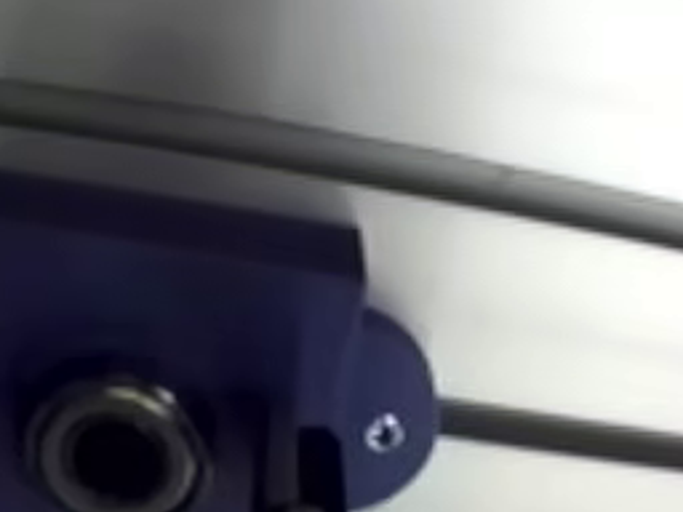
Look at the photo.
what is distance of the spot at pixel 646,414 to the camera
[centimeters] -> about 20.9 cm
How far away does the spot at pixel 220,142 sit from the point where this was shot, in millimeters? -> about 190 mm
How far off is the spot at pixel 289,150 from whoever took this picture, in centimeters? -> about 19.1 cm
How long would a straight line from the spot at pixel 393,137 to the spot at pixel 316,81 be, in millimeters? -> about 17 mm
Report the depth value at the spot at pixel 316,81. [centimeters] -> about 18.1 cm
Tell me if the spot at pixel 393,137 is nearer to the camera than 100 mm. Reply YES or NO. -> NO
